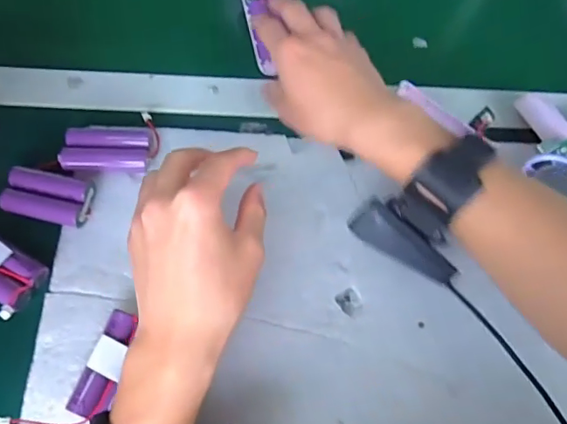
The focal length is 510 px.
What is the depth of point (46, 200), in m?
0.376
